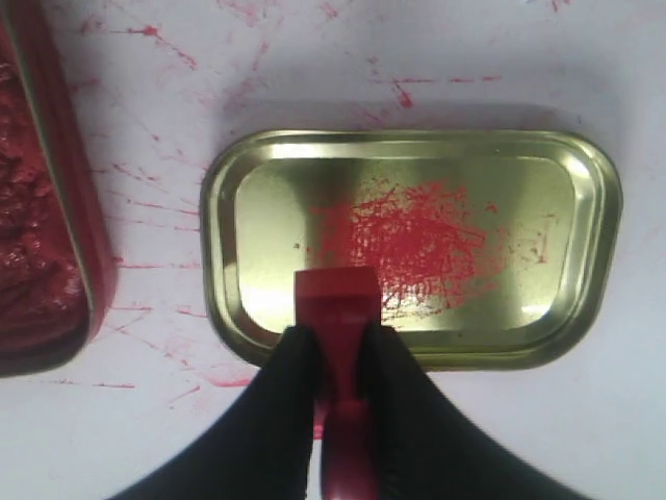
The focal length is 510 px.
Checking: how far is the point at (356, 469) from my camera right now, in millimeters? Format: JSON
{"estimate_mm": 99}
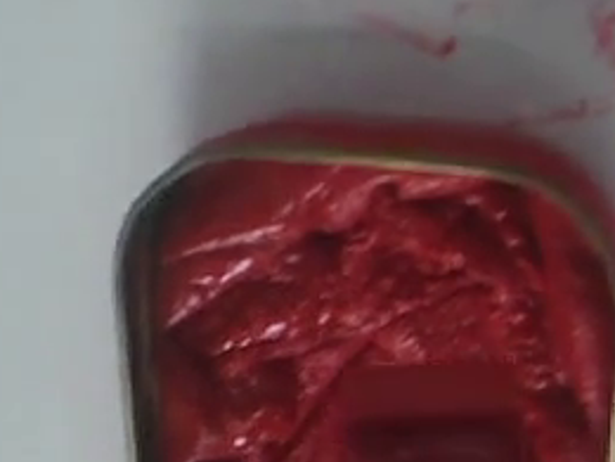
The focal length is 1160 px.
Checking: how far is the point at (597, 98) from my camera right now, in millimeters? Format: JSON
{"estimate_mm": 180}
